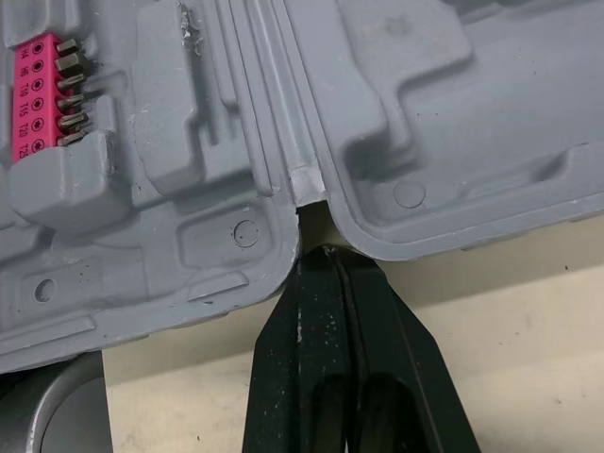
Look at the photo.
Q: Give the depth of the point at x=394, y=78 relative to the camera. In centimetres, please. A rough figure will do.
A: It's roughly 10 cm from the lens.
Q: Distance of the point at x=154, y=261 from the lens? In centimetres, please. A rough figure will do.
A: Around 11 cm.
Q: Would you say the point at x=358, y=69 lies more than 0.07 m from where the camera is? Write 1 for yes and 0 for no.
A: 1
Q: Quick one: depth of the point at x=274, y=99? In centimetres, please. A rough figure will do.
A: 9 cm, roughly.
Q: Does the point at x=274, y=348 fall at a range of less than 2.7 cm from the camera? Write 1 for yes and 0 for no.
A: 0
